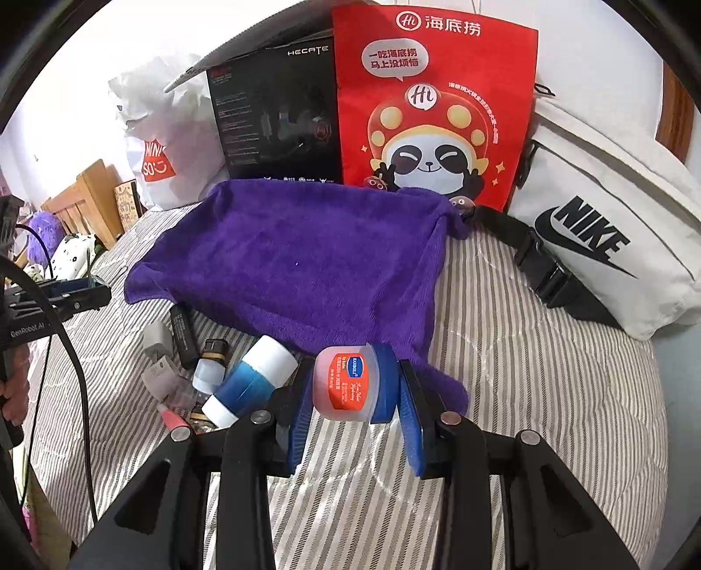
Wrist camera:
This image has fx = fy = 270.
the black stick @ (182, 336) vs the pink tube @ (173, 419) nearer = the pink tube
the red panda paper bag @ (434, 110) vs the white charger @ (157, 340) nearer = the white charger
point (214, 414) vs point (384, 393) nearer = point (384, 393)
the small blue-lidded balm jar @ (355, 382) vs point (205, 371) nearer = the small blue-lidded balm jar @ (355, 382)
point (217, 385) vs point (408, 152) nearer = point (217, 385)
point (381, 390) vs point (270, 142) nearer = point (381, 390)
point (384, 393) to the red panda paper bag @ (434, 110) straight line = 30 cm
